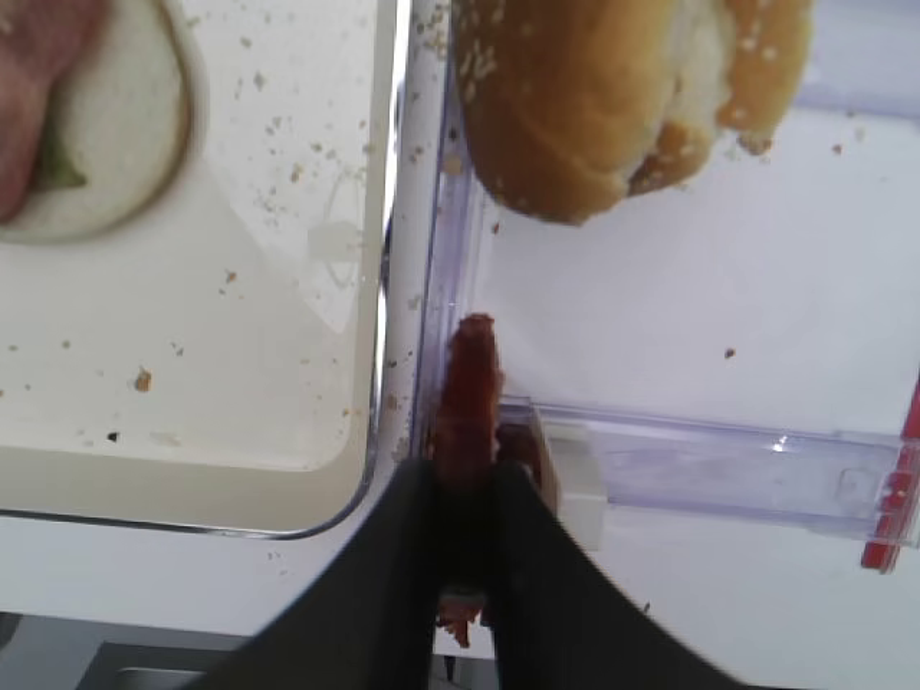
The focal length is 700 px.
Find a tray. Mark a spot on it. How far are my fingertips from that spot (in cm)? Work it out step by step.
Where the fingertips would meet: at (462, 517), depth ≈ 11.9 cm
Tray: at (235, 293), depth ≈ 22.5 cm
Ahead = object depth − fingertip depth = 22.5 − 11.9 = 10.6 cm
Right of the fingertips ≈ -7.3 cm
Down from the fingertips ≈ -4.2 cm
Distance = √(ahead² + right² + down²) = √(10.6² + (-7.3)² + (-4.2)²) = 13.5 cm
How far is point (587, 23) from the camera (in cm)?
11.3
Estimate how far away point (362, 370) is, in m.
0.233
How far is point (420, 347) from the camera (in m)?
0.233
